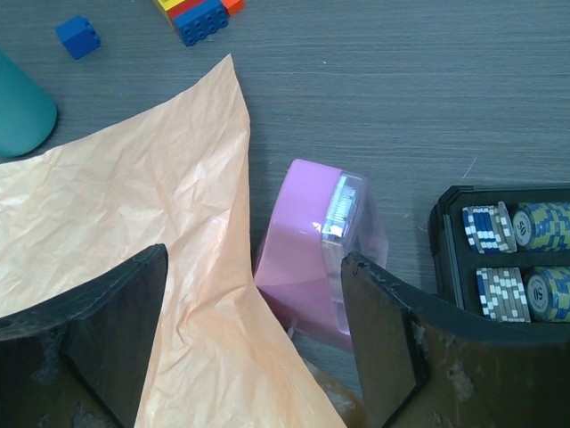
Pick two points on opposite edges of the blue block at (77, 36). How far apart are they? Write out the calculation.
Physical size ≈ 4.3 cm
Opposite edges: (64, 45), (92, 28)
Size in pixels = √((92 − 64)² + (45 − 28)²) = 33 px
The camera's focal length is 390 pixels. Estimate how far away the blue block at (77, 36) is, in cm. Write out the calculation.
Depth = focal length × physical size / size in pixels = 390 × 4.3 / 33 = 50.8 cm
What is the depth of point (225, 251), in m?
0.35
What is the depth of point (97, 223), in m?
0.41
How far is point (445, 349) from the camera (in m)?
0.07
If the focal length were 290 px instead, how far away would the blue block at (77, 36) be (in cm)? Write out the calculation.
Depth = focal length × physical size / size in pixels = 290 × 4.3 / 33 = 37.8 cm
